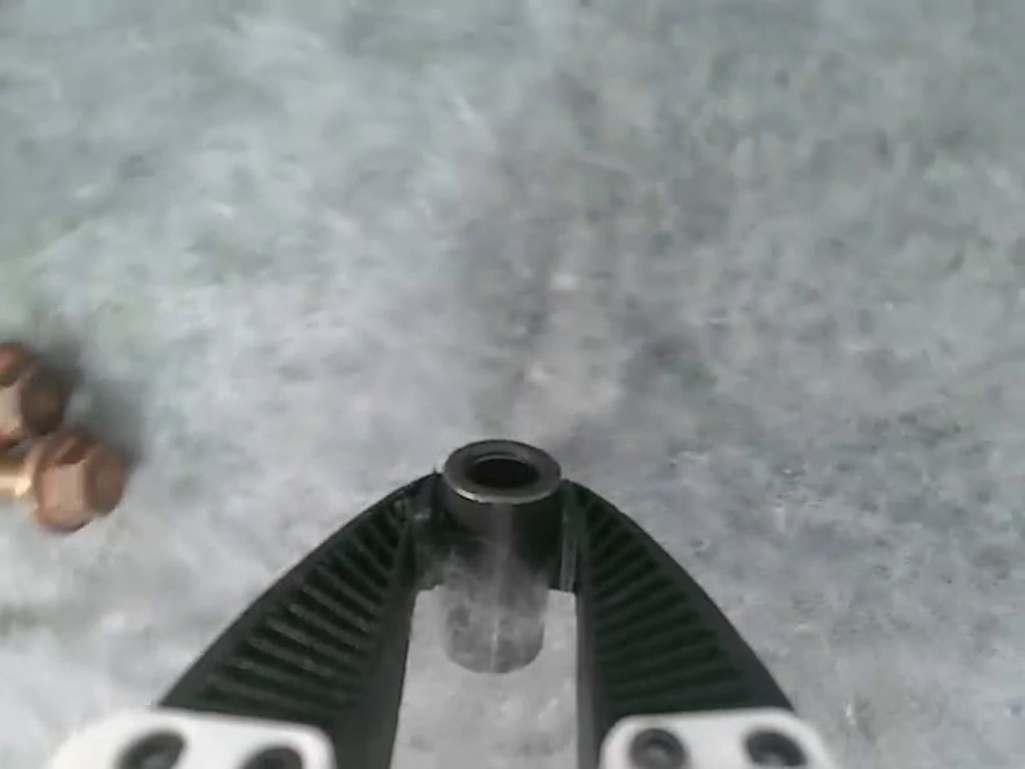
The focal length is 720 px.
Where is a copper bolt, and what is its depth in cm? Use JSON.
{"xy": [69, 473], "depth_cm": 13.8}
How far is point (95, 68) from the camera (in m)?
0.131
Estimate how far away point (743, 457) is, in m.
0.143
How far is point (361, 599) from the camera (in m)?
0.099
